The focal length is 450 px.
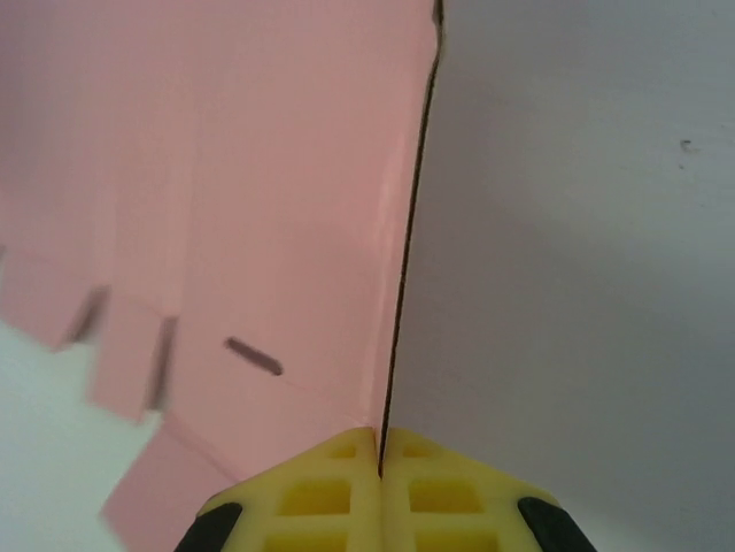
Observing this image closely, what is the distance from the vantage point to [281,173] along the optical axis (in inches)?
6.82

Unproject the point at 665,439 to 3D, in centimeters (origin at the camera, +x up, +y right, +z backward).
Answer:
(-4.5, 8.2, -12.3)

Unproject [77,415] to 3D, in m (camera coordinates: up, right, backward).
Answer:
(-0.060, -0.125, -0.189)

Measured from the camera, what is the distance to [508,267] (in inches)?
5.72

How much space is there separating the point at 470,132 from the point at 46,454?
218mm

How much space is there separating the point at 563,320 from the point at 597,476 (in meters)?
0.045

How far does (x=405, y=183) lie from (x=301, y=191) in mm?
40

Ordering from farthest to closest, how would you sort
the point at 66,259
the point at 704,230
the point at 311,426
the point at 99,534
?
the point at 66,259, the point at 99,534, the point at 311,426, the point at 704,230

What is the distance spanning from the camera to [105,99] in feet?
0.676

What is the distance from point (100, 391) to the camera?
18.3cm

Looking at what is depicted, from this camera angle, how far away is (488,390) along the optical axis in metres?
0.140

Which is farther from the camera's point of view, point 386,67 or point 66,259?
point 66,259

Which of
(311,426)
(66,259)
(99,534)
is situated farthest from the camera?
(66,259)

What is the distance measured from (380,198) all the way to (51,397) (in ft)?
0.556

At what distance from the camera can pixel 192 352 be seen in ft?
0.564

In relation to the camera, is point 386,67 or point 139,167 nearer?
point 386,67

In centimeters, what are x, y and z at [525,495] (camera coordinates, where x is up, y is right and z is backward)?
(-3.2, 2.3, -6.5)

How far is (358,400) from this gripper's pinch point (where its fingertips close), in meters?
0.057

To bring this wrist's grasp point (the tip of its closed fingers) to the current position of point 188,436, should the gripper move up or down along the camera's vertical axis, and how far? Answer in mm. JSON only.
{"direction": "down", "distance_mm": 25}

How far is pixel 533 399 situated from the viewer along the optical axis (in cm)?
13.5

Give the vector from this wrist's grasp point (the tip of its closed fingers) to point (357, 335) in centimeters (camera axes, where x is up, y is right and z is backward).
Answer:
(1.5, -0.5, -6.0)

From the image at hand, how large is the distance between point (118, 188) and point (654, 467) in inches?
8.79

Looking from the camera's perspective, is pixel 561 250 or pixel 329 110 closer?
pixel 561 250

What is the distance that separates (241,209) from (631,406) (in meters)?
0.148

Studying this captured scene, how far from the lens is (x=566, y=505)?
5.00 inches

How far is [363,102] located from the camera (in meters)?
0.167

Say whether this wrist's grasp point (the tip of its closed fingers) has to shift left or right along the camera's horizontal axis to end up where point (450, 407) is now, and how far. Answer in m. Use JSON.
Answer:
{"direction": "right", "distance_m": 0.025}
